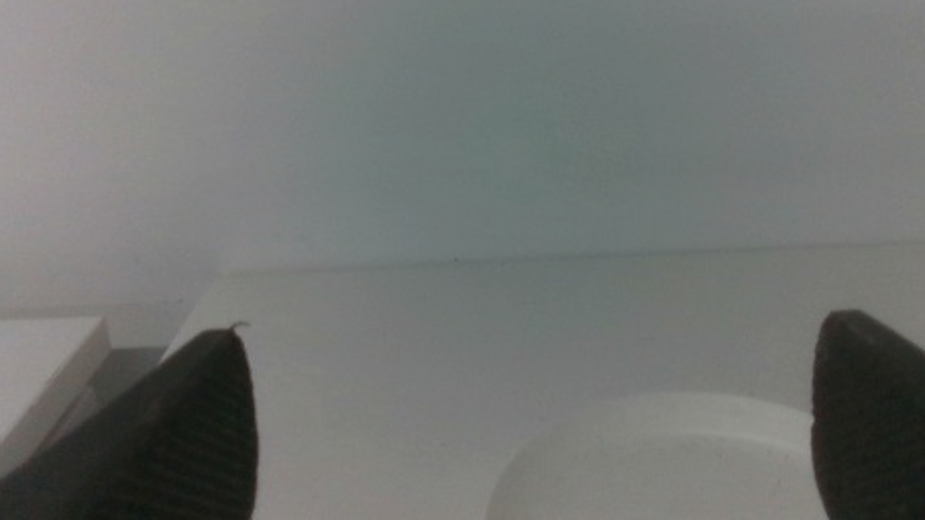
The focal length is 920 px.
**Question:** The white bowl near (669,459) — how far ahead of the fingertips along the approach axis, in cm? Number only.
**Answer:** 26.5

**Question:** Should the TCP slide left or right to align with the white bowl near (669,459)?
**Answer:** right

